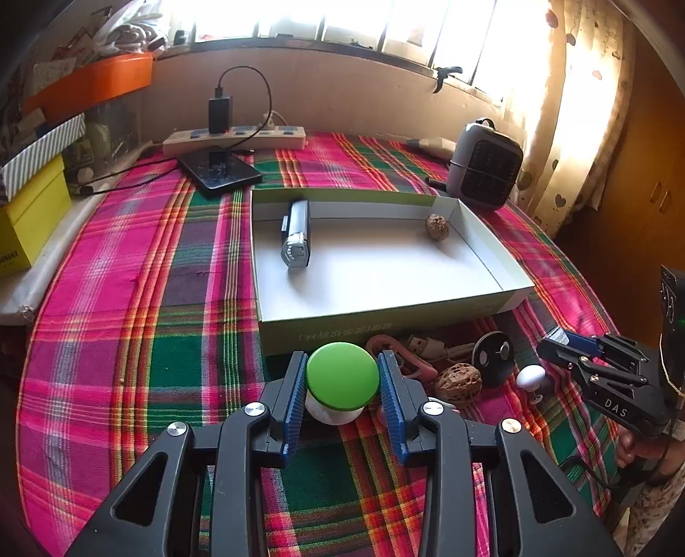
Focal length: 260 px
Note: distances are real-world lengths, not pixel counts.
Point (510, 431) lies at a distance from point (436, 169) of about 52.3 cm.
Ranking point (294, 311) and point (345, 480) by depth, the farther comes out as point (294, 311).
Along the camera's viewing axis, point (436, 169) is 47.3 cm out.
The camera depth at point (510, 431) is 6.1 cm.
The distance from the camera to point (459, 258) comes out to 26.2 cm.
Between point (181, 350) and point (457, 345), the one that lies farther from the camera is point (457, 345).
